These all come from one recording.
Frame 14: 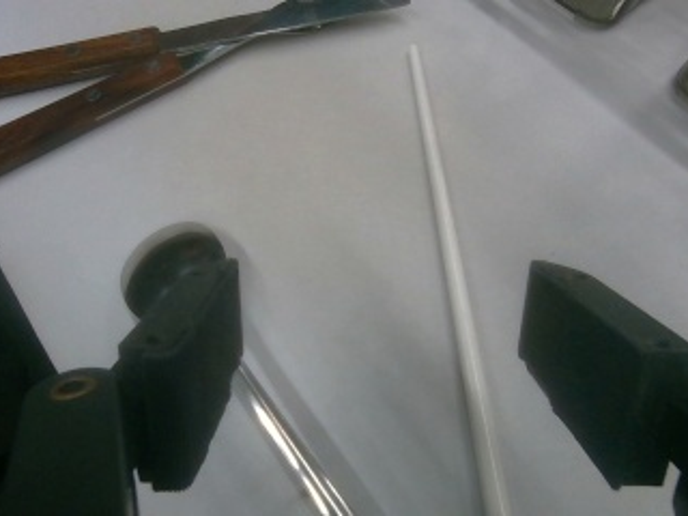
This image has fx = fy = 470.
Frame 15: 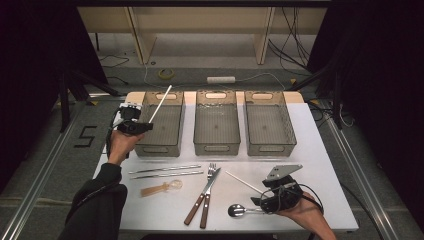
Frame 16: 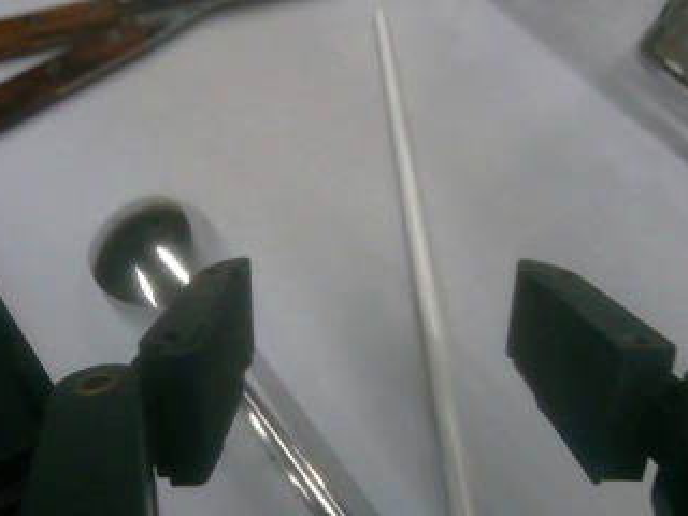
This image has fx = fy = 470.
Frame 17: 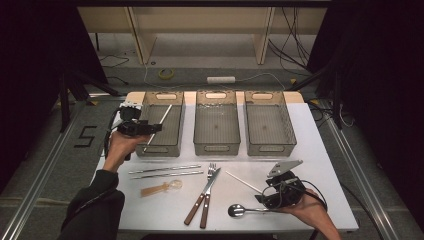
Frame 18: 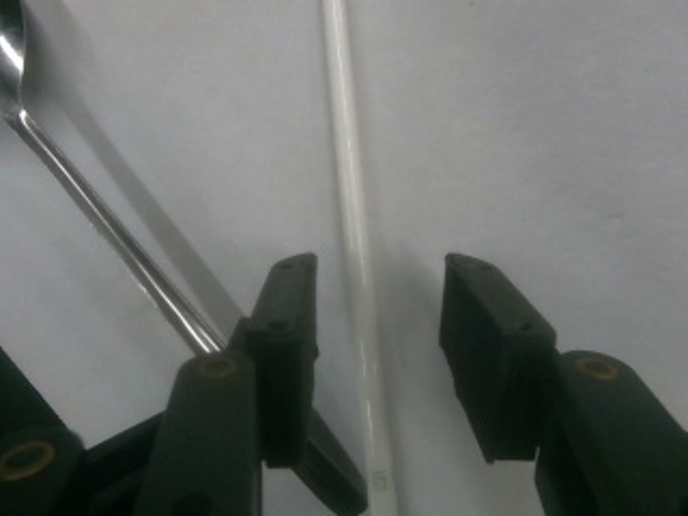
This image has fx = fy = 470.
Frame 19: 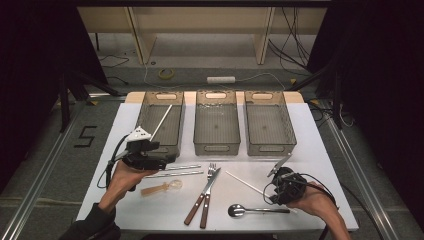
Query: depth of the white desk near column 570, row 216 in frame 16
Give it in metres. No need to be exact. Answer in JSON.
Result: {"value_m": 0.16}
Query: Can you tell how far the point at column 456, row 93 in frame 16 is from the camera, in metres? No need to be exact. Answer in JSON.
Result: {"value_m": 0.18}
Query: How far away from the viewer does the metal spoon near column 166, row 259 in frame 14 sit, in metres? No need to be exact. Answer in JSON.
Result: {"value_m": 0.16}
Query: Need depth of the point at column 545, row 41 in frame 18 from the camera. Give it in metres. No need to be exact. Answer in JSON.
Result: {"value_m": 0.12}
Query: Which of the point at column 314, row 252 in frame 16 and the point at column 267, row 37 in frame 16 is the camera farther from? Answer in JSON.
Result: {"value": "point at column 267, row 37 in frame 16"}
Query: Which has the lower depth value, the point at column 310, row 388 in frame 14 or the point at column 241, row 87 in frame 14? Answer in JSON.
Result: {"value": "point at column 310, row 388 in frame 14"}
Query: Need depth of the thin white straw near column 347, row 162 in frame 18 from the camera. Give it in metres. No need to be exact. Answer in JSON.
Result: {"value_m": 0.12}
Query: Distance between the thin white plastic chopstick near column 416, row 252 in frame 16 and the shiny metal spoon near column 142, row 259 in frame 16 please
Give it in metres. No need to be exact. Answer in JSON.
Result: {"value_m": 0.09}
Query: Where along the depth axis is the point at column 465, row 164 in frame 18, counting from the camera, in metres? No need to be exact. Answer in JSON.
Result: {"value_m": 0.12}
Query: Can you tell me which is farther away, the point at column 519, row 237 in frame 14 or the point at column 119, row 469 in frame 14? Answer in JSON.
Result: {"value": "point at column 519, row 237 in frame 14"}
